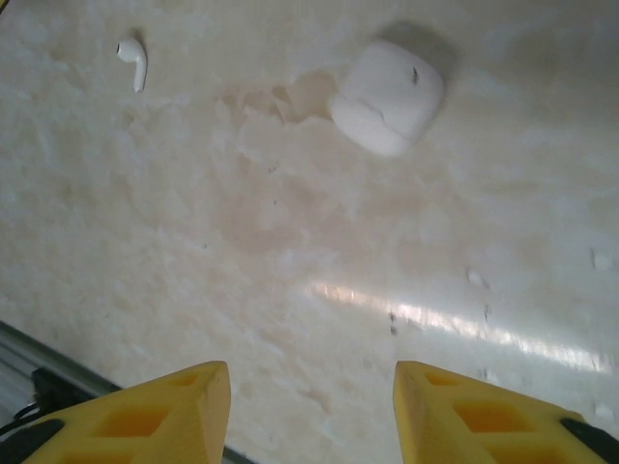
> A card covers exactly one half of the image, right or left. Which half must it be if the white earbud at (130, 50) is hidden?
left
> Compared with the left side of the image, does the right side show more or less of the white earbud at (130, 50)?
less
